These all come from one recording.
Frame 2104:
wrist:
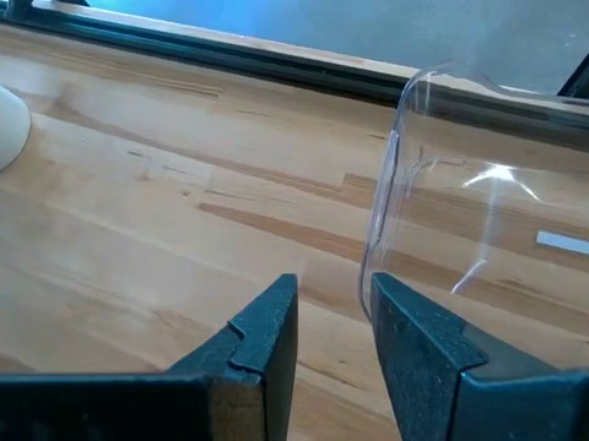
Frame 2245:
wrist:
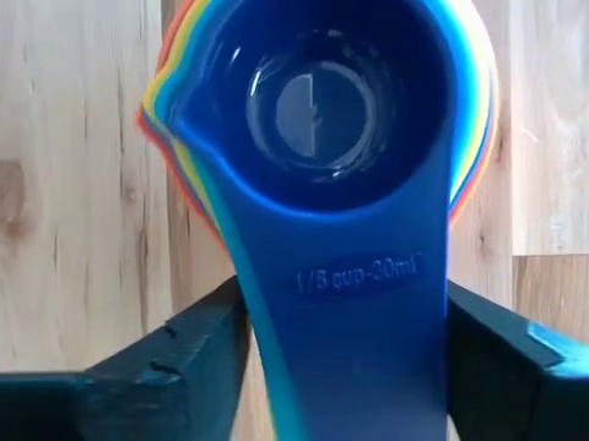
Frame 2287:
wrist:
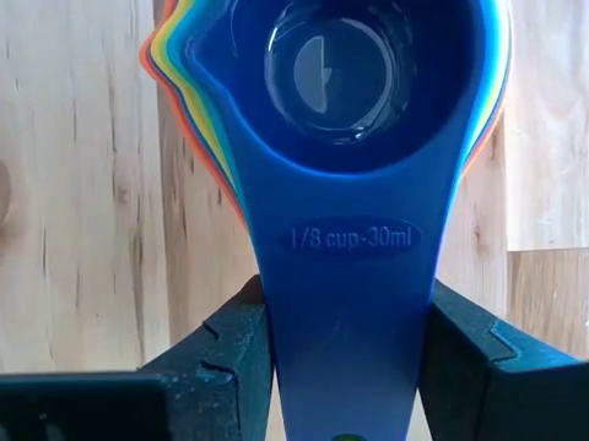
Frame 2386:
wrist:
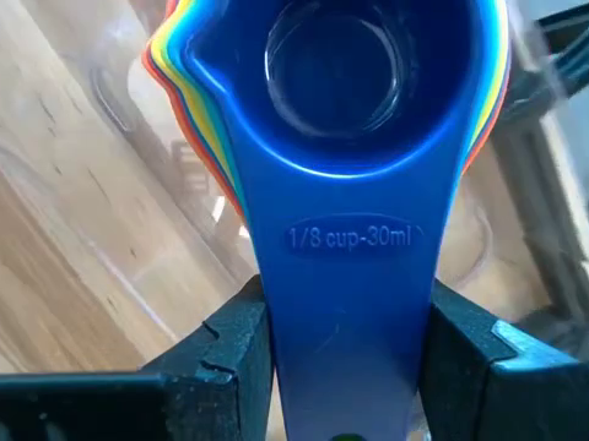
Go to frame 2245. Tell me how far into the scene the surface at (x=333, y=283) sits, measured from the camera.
82 mm
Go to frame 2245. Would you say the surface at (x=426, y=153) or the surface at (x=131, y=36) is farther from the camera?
the surface at (x=131, y=36)
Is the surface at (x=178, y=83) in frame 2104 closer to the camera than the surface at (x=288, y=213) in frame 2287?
no
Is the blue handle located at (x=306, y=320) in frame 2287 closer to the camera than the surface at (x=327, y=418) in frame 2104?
yes
